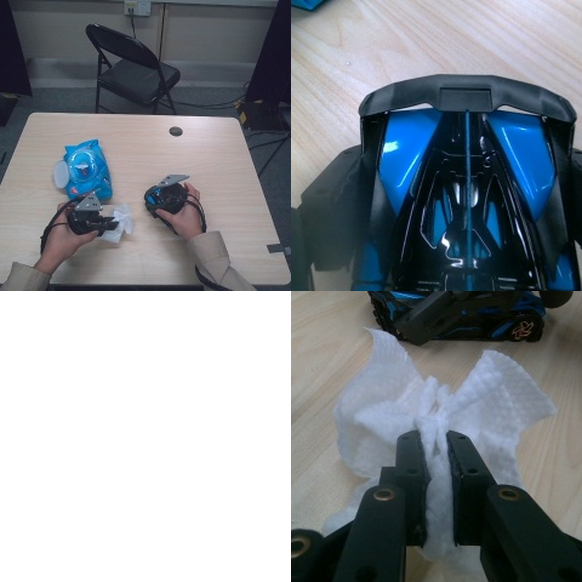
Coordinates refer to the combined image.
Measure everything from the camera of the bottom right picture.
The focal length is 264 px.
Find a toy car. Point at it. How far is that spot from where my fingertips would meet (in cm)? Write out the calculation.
Where the fingertips would meet: pixel (428, 453), depth ≈ 11.4 cm
Toy car: pixel (487, 319), depth ≈ 19.0 cm
Forward = object depth - fingertip depth = 19.0 - 11.4 = 7.6 cm
Right of the fingertips ≈ 5.0 cm
Down from the fingertips ≈ -9.2 cm
Straight-line distance = sqrt(forward^2 + right^2 + down^2) = sqrt(7.6^2 + 5.0^2 + (-9.2)^2) = 12.9 cm
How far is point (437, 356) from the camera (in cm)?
18.8
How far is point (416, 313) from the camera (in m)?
0.168
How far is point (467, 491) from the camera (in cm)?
7.5
